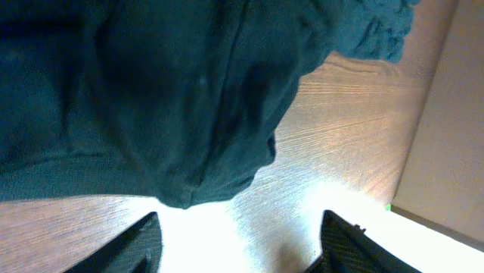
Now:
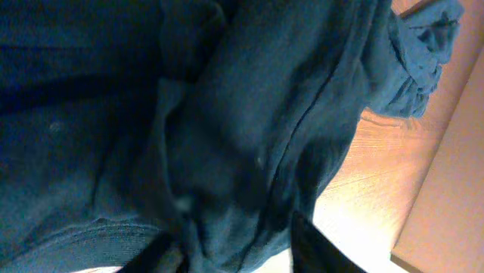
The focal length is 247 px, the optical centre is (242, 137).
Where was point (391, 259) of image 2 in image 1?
[391, 210]
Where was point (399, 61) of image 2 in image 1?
[358, 1]
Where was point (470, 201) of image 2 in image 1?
[462, 143]
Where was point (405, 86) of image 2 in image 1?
[371, 27]
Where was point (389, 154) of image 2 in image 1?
[370, 101]
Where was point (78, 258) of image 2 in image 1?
[63, 186]
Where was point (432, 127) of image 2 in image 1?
[416, 74]
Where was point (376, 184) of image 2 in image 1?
[361, 132]
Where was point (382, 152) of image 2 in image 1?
[361, 99]
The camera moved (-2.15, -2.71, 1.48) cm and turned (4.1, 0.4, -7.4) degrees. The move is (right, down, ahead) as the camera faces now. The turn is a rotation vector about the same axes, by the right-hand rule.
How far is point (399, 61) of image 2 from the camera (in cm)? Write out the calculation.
Same point in image 1: (358, 1)
Lens distortion: small
With the camera's turn undone = (358, 1) rotated by (-4.1, -0.4, 7.4) degrees = (367, 39)
Parallax in x = 367 − 399 = -32 px
Pixels from centre = 367 − 242 = 125 px
Depth = (focal length × move right − pixels from centre × move ahead) ÷ parallax = (247 × (-2.15) − 125 × 1.48) ÷ (-32) = (-531.05 − 185) ÷ (-32) = -716.05 ÷ (-32) = 22.4 cm
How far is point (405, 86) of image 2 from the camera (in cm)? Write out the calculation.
Same point in image 1: (371, 27)
Lens distortion: small
With the camera's turn undone = (371, 27) rotated by (-4.1, -0.4, 7.4) degrees = (377, 65)
Parallax in x = 377 − 405 = -28 px
Pixels from centre = 377 − 242 = 135 px
Depth = (focal length × move right − pixels from centre × move ahead) ÷ parallax = (247 × (-2.15) − 135 × 1.48) ÷ (-28) = (-531.05 − 199.8) ÷ (-28) = -730.85 ÷ (-28) = 26.1 cm
